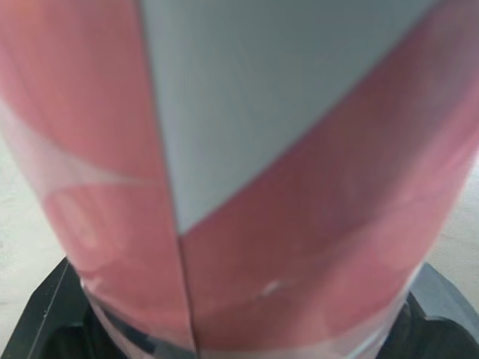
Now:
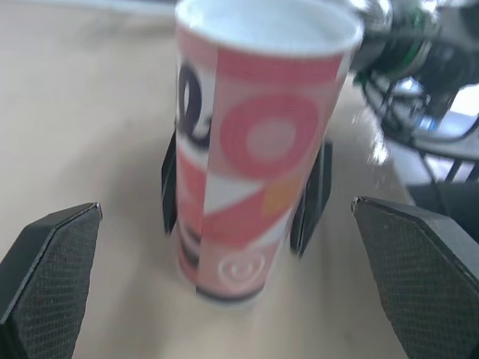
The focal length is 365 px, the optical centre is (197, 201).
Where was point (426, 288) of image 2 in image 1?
on the gripper
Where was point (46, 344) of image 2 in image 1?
on the gripper
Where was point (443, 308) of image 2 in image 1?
on the gripper
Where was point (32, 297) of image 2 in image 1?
on the gripper
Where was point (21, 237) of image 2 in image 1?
on the gripper
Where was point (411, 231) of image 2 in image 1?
on the gripper
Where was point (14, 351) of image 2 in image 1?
on the gripper
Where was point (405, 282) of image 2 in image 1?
on the gripper
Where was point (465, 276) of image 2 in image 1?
on the gripper
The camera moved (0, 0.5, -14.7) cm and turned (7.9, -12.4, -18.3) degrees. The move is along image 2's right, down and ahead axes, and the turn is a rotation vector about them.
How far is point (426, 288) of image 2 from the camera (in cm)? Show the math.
In image 1: it moves with the camera, so can't triangulate
Depth ≈ 7.0 cm
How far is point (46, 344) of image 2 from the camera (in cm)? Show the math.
In image 1: it moves with the camera, so can't triangulate
Depth ≈ 6.6 cm
